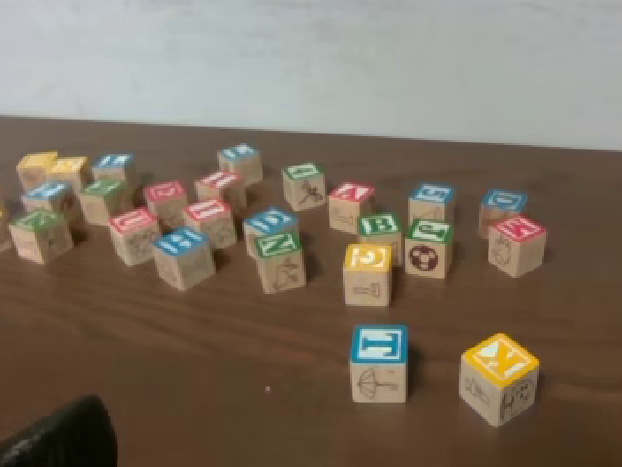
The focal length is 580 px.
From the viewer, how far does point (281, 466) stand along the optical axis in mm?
290

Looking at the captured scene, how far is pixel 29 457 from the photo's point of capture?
79 mm

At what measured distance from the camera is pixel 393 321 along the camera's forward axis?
37.1 cm

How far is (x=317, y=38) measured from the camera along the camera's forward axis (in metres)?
0.60

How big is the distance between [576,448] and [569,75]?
391 millimetres

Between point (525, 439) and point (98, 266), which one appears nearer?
point (525, 439)

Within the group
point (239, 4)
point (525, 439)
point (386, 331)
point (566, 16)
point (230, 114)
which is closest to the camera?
point (525, 439)

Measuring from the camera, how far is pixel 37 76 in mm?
749

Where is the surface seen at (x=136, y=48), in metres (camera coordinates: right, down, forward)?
(-0.196, -0.212, 0.683)

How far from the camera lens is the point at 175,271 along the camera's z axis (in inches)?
16.41

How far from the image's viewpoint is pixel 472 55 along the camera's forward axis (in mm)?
558

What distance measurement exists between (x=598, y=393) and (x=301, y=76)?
45.3 cm

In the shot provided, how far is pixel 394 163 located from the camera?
57.4 cm

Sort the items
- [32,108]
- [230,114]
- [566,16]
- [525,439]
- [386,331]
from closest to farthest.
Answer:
[525,439], [386,331], [566,16], [230,114], [32,108]

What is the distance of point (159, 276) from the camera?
0.44 meters

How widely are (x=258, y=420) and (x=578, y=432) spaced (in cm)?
16.9

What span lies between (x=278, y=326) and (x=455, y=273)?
0.434 feet

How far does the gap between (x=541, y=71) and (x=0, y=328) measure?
505 mm

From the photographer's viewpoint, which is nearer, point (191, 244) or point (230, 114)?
point (191, 244)

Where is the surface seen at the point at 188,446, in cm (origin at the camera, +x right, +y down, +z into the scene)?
(-6.2, 11.0, 30.8)

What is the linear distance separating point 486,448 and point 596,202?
0.932 feet

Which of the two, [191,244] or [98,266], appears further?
[98,266]

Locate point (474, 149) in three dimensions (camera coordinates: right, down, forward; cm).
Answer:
(17.3, -8.9, 58.8)
